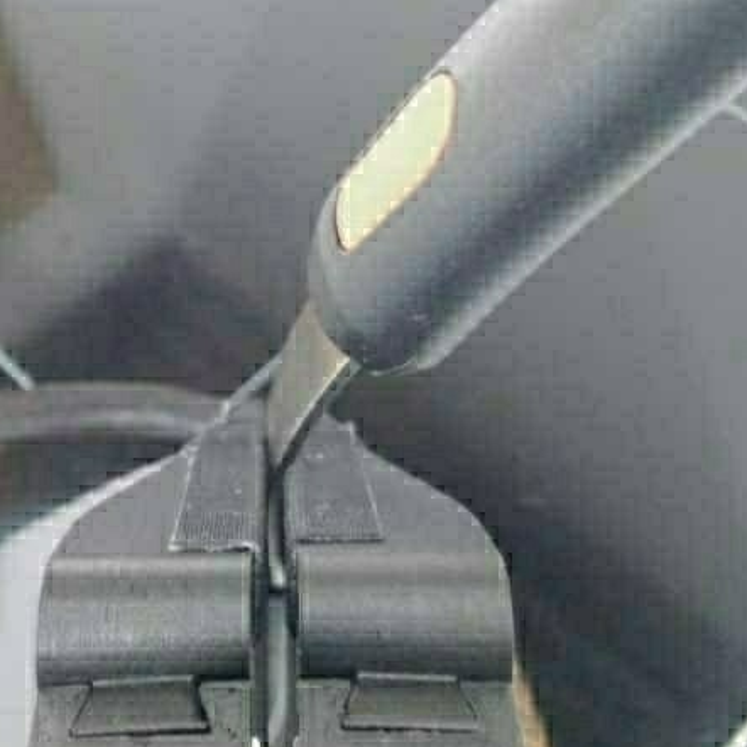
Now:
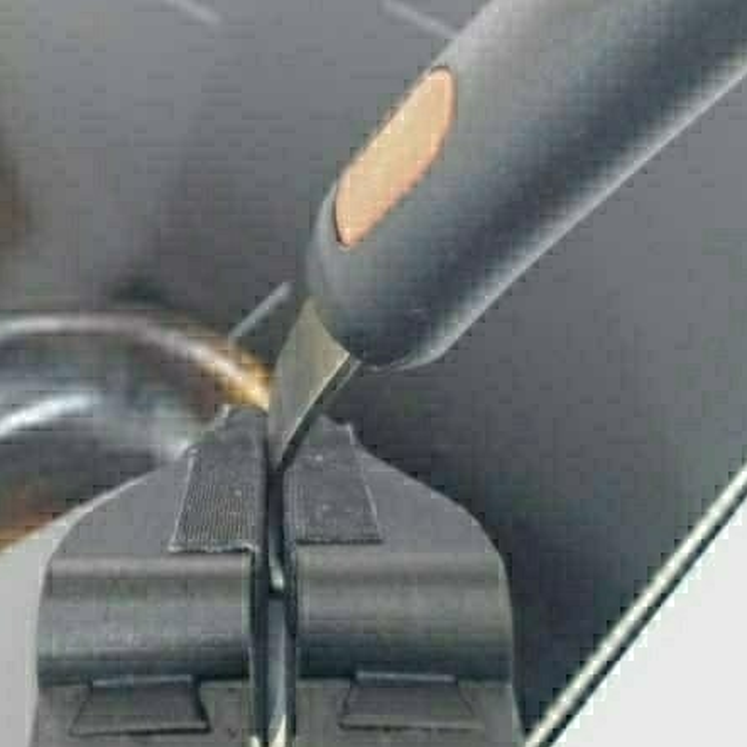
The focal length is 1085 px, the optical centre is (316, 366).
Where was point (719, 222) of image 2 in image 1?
out of view
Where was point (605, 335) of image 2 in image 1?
[735, 387]
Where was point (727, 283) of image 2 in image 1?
out of view
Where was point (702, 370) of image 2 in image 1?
out of view
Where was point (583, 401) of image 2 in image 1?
[708, 467]
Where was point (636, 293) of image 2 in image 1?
out of view
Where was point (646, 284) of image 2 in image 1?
out of view
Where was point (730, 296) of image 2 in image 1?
out of view
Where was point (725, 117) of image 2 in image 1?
out of view
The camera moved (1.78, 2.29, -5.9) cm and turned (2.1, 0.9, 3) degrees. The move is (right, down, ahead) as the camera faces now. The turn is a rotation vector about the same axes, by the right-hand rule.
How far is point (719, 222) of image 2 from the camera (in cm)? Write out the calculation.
In image 1: out of view, so can't triangulate
Estimated depth ~ 40.5 cm
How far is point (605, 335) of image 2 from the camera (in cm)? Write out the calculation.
In image 1: (735, 387)
Lens distortion: small
Corrected for the turn = (735, 387) rotated by (-2.1, -0.9, -3) degrees = (718, 405)
Shift in x = 718 - 605 = 113 px
Pixels from centre = 718 - 316 = 402 px
Depth = (focal length * move right - pixels from centre * move ahead) / shift = (1085 * 1.78 - 402 * (-5.9)) / 113 = (1931.3 - (-2371.8)) / 113 = 4303.1 / 113 = 38.1 cm
